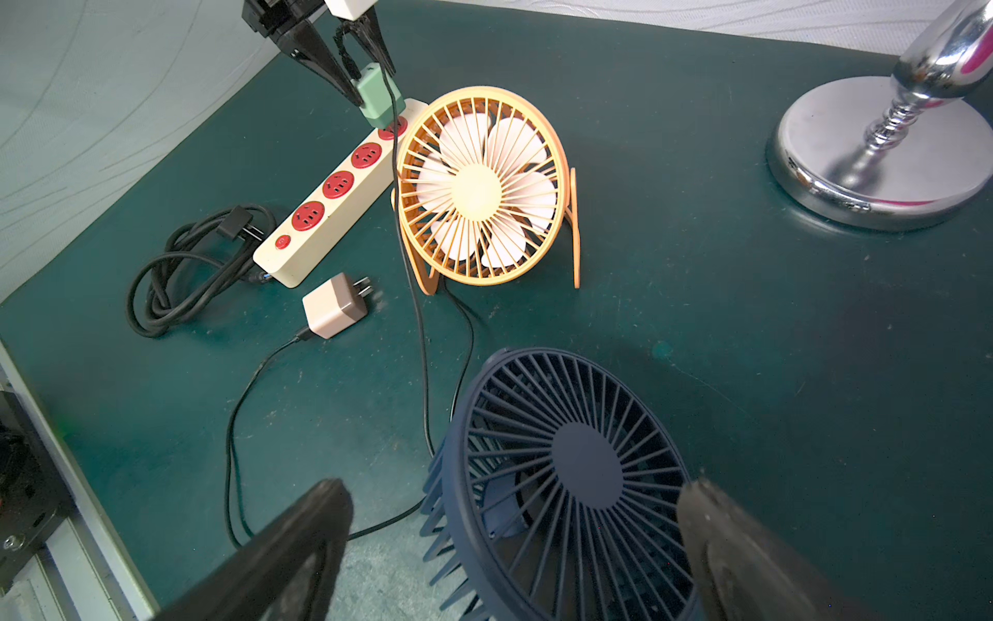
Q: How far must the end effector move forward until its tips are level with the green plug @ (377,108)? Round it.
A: 35 cm
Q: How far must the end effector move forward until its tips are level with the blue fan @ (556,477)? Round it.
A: 4 cm
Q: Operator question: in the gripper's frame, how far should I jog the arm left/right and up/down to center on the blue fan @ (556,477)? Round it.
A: 2 cm to the right and 5 cm down
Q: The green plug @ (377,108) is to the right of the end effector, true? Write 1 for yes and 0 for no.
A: 0
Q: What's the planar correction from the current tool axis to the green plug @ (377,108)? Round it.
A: 14 cm to the left and 10 cm up
